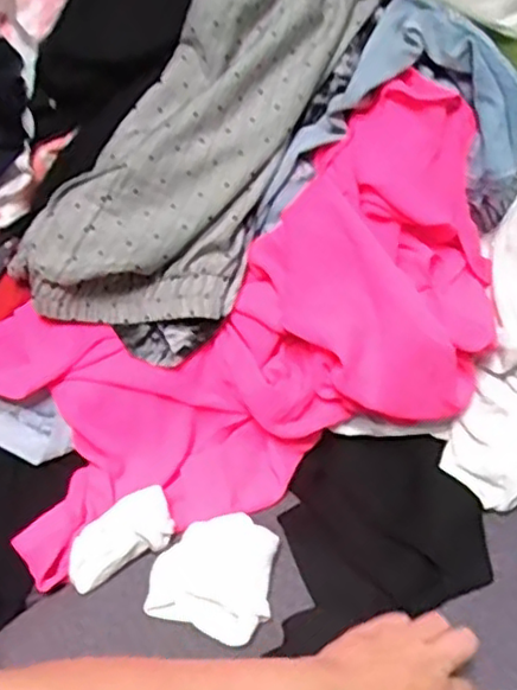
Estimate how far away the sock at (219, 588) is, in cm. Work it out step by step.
Endpoints: (148, 581), (270, 581)
Actual size ≈ 10.2 cm
Apparent size = 270 - 148 = 122 px
Focal length ≈ 730 px
Depth = focal length × actual size / apparent size = 730 × 10.2 / 122 = 61.0 cm
